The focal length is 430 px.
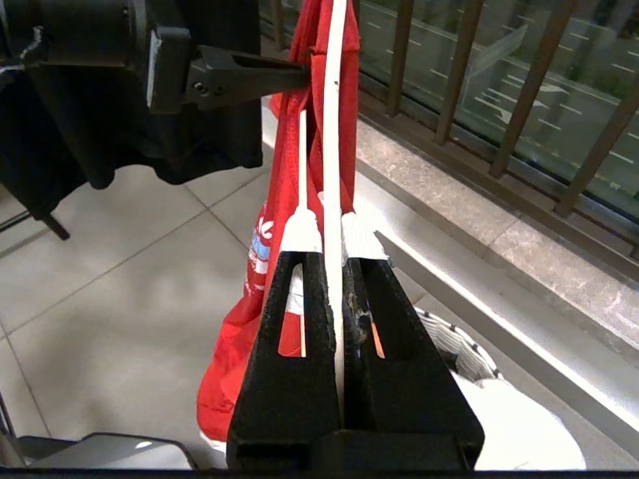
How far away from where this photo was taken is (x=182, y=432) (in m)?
0.879

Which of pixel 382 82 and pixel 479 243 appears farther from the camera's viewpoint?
pixel 382 82

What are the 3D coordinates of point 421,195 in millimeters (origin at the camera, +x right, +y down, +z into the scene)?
(200, -89, 867)

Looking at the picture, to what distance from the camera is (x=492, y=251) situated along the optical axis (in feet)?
2.580

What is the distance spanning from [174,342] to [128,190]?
56.0cm

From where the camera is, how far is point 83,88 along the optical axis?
0.480m

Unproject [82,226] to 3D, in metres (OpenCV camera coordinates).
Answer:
(-0.694, -0.039, 1.213)

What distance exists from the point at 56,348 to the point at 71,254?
11.28 inches

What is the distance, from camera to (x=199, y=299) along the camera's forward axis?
1.075 meters

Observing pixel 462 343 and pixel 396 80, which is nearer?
pixel 462 343

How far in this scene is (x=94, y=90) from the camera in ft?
1.603

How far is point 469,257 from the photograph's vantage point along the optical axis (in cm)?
86.9

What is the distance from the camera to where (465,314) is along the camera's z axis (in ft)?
3.261

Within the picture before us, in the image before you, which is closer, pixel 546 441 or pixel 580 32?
pixel 546 441

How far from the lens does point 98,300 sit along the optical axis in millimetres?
1065

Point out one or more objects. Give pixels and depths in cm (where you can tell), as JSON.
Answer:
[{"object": "barred glass railing", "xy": [536, 73]}, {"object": "laundry basket", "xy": [452, 340], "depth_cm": 63.3}]

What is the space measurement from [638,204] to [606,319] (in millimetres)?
191

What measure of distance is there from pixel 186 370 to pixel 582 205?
854mm
